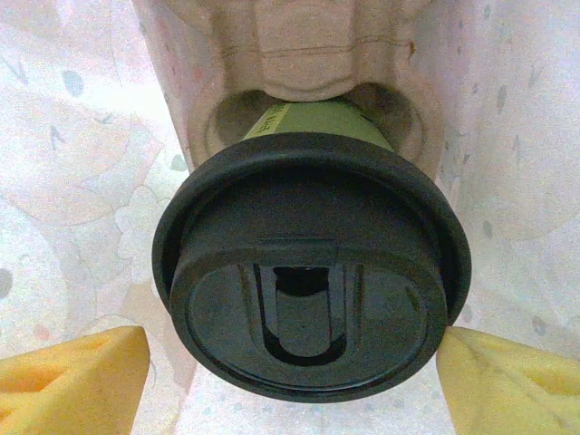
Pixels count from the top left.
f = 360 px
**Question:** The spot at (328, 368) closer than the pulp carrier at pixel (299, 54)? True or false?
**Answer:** True

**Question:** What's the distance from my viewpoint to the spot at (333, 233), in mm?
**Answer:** The depth is 74 mm.

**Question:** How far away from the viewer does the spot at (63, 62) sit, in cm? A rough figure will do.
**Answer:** Somewhere near 10 cm.

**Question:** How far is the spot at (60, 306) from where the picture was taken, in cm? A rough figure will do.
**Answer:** Roughly 10 cm from the viewpoint.

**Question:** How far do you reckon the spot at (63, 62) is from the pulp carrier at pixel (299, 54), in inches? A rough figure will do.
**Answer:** Estimated: 3 in.

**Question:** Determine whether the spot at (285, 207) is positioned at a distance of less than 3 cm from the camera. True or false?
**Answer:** False

